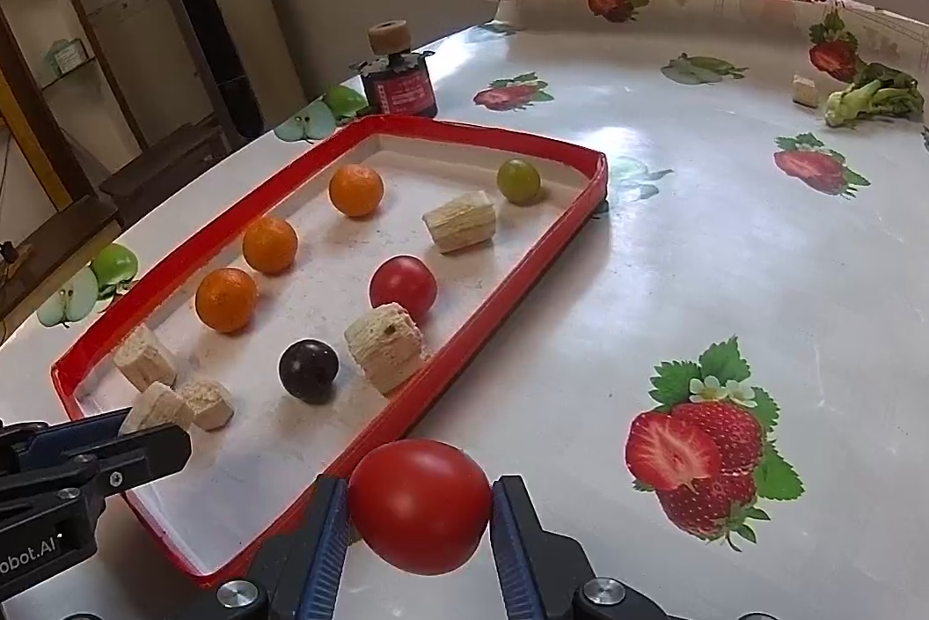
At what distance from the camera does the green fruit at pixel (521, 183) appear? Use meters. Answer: Maybe 0.302 meters.
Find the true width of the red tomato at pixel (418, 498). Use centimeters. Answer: Approximately 3.2 centimeters.
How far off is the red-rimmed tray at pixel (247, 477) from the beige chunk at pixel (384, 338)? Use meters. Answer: About 0.087 meters.
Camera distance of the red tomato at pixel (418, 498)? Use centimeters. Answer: Estimated at 11.1 centimeters.
